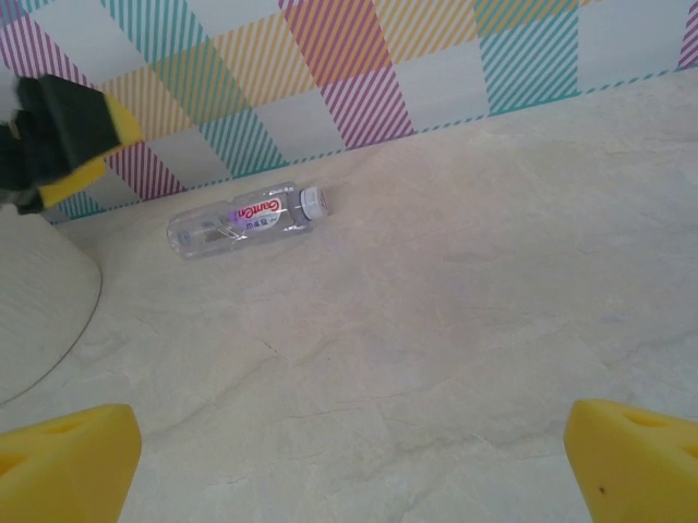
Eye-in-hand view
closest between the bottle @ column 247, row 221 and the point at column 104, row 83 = the bottle @ column 247, row 221
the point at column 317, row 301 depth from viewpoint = 16 inches
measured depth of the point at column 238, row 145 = 22 inches
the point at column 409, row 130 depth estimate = 20 inches
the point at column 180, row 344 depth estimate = 17 inches
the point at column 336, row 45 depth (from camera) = 17 inches
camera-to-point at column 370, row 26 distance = 17 inches
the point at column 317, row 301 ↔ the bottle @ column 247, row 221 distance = 4 inches
